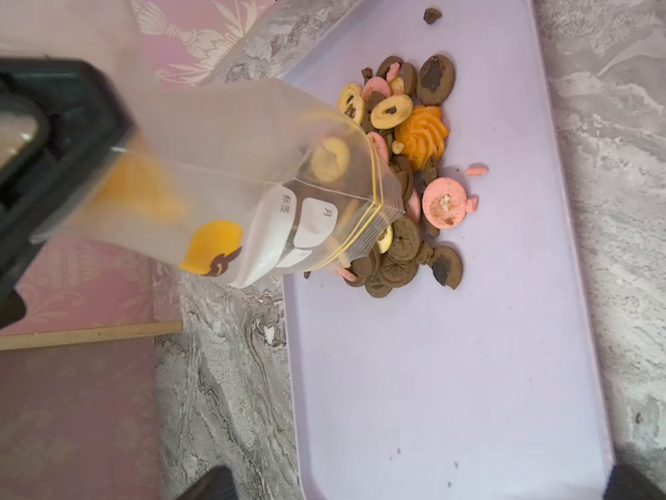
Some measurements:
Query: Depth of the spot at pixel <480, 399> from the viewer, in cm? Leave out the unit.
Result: 21.9
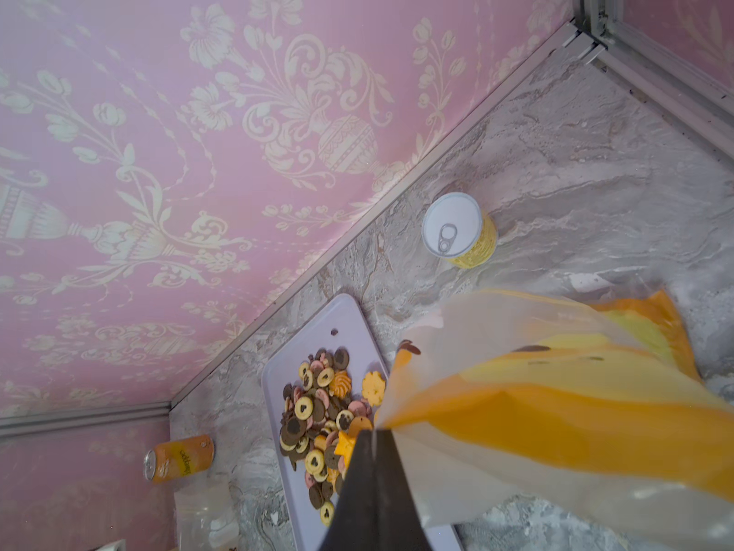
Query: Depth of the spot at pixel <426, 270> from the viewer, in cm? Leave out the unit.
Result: 44.4
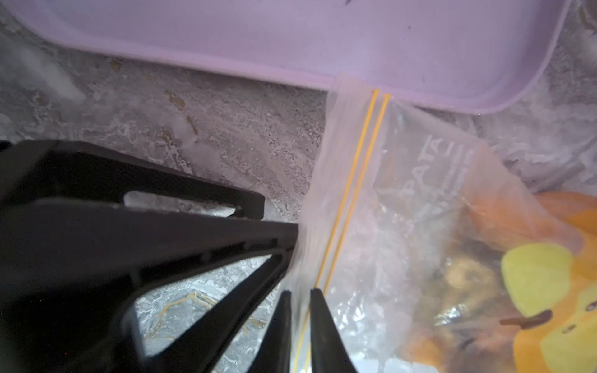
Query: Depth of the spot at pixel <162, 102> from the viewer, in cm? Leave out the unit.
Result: 11.7
